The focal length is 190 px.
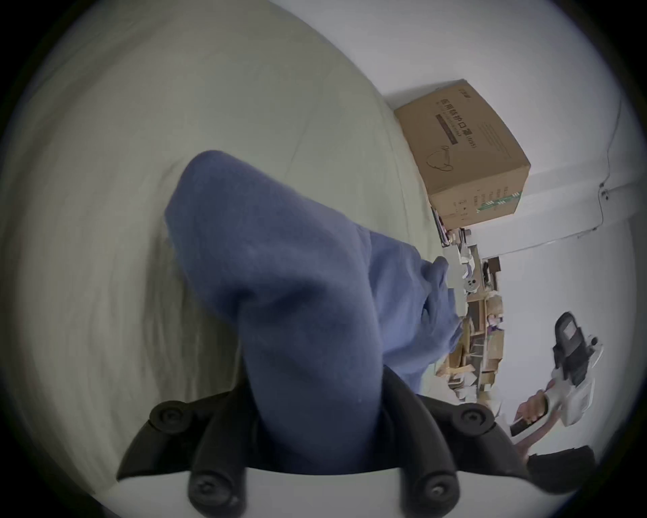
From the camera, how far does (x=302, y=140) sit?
13.7 centimetres

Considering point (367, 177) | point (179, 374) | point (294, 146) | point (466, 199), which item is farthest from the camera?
point (466, 199)

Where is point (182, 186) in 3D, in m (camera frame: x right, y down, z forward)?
(-0.055, -0.028, 0.057)

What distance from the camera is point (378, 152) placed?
0.922ft

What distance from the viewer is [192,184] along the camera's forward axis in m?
0.058

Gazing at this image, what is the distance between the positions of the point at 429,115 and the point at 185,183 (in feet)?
3.605

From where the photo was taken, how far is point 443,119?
0.630 meters

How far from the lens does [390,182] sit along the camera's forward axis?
0.903 ft

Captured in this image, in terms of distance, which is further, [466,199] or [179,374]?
[466,199]

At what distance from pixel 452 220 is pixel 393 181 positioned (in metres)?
0.845

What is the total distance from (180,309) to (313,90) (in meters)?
0.266

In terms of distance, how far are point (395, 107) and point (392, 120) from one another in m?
0.377

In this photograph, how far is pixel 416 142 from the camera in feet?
2.412

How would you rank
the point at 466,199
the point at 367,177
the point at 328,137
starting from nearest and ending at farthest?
1. the point at 328,137
2. the point at 367,177
3. the point at 466,199

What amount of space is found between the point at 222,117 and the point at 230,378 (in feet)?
0.471

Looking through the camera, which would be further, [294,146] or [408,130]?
[408,130]

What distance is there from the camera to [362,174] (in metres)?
0.203

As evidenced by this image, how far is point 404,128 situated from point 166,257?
3.599ft

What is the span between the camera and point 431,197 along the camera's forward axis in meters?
0.691

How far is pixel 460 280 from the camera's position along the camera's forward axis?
61.7cm

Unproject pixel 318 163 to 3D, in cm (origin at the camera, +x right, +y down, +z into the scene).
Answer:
(-0.5, -7.9, 14.5)

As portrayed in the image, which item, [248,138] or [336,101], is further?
[336,101]

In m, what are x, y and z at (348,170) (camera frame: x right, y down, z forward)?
(0.026, -0.091, 0.181)
